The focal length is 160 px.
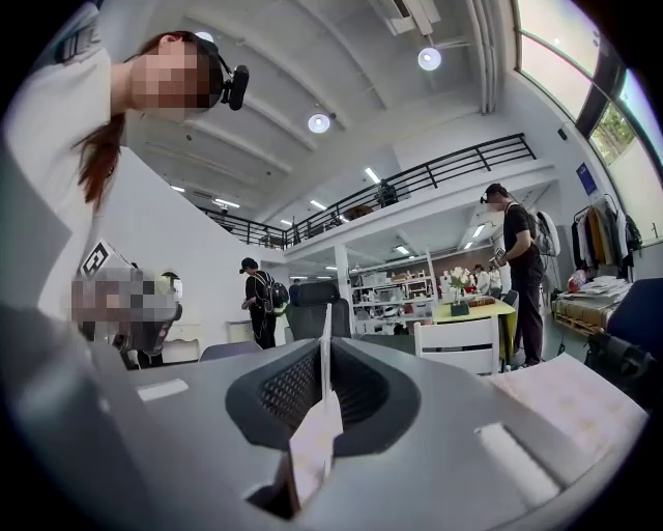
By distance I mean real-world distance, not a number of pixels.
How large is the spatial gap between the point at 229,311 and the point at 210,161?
5.581 metres

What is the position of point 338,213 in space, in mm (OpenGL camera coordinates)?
(228, 1453, -4453)

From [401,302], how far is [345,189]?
5235 mm

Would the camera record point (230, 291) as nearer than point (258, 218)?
Yes

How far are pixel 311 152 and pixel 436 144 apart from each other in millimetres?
4238

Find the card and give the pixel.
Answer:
(314, 440)

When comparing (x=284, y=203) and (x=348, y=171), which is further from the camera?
(x=284, y=203)

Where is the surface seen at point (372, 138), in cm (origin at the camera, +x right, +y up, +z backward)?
(125.8, 372.3, -387.9)

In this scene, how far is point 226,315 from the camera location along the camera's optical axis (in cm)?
231.8

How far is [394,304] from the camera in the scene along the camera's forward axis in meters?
3.380

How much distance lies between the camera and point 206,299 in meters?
2.135

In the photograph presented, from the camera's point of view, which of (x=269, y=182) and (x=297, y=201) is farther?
(x=297, y=201)

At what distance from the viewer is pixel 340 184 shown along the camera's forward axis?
600.8 cm

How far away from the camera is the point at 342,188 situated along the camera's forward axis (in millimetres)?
6291

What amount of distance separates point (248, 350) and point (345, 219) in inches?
178.01

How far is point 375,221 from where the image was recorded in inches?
136.76

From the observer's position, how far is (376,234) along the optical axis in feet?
12.137

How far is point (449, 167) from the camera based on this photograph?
271.1 centimetres
